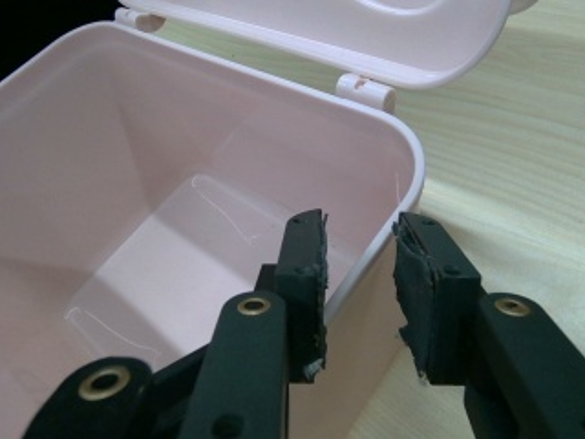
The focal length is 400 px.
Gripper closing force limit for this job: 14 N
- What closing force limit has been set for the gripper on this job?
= The gripper's closing force limit is set to 14 N.
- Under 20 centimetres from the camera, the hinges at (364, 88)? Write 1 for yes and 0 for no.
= 1
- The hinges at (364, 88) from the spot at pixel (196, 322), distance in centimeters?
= 17.3
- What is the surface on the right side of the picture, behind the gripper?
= A pale wood-grain surface
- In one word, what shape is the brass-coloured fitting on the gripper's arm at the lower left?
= Round
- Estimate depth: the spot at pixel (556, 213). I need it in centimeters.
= 22.0
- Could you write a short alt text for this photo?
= A black robot gripper straddles the rim of an open, empty pale pink plastic box.
